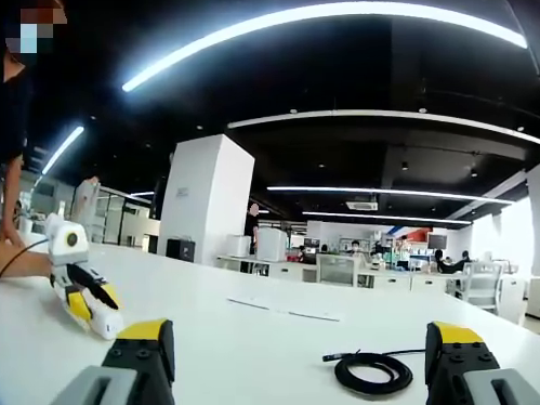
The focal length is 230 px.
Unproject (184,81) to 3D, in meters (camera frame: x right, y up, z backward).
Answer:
(-1.198, 1.650, -2.652)

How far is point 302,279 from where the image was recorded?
94.30 inches

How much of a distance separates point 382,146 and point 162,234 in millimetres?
3923

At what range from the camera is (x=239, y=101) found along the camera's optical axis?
304.8 cm

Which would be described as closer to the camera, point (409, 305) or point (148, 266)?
point (409, 305)

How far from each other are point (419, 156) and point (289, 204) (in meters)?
3.258

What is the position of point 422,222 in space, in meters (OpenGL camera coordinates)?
(3.964, -0.443, -5.017)

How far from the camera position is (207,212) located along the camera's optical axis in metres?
3.121

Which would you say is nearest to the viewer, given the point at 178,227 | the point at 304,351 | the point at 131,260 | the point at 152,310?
the point at 304,351

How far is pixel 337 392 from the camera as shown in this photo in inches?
6.44

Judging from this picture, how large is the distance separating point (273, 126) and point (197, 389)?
141.53 inches

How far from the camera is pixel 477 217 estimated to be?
14.652 ft

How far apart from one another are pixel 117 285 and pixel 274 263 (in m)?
2.149

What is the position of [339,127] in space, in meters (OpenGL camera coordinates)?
(1.007, 1.155, -3.213)

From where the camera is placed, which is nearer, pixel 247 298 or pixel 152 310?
pixel 152 310

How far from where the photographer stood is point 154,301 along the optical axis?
1.403ft

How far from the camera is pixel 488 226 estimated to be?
14.056ft

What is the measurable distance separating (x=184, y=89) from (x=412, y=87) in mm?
2979

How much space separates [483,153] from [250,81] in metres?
3.947

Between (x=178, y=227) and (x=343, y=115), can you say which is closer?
(x=343, y=115)

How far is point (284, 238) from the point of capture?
2791mm

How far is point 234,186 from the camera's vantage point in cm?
368.0

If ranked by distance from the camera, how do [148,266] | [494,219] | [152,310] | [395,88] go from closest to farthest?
[152,310], [148,266], [395,88], [494,219]
